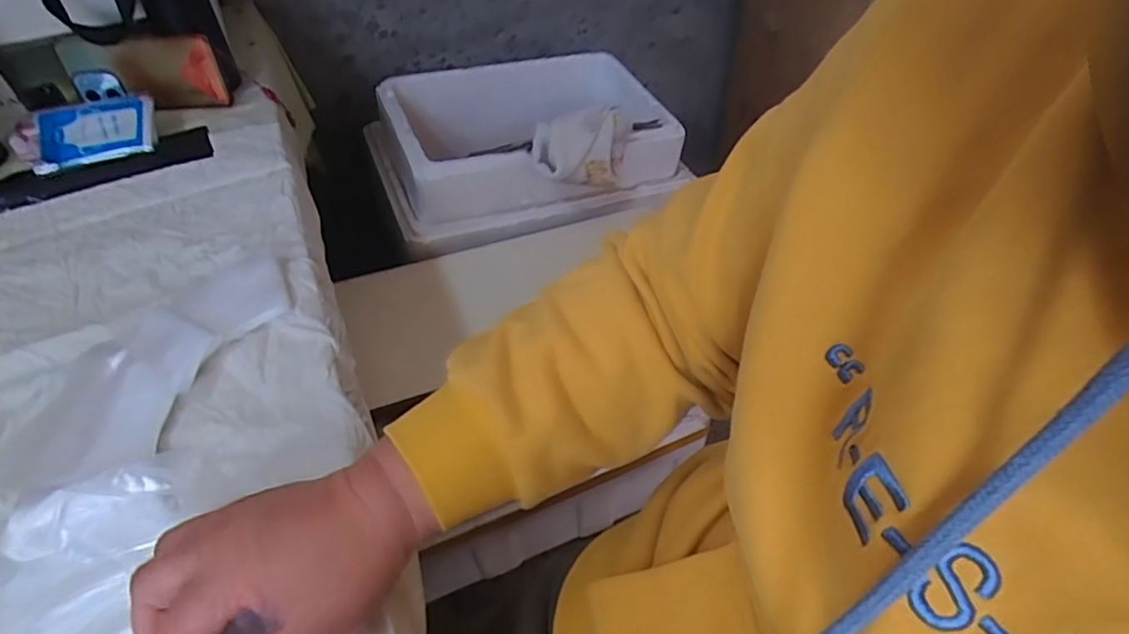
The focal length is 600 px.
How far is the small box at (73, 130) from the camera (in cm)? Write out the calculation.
Edge pixels: (9, 145), (154, 113)
True size ≈ 14.3 cm
Size in pixels = sqrt((154 - 9)^2 + (145 - 113)^2) = 148 px
Depth = focal length * true size / size in pixels = 600 * 14.3 / 148 = 58.0 cm
